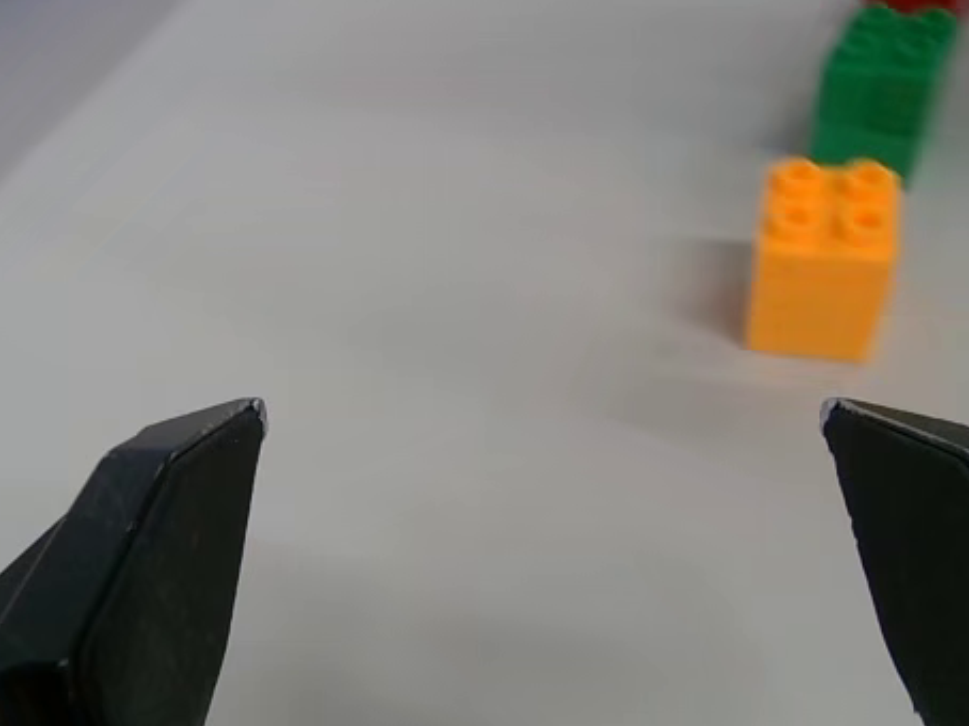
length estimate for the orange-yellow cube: 0.046 m
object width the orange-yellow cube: 0.030 m
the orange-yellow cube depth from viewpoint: 0.189 m
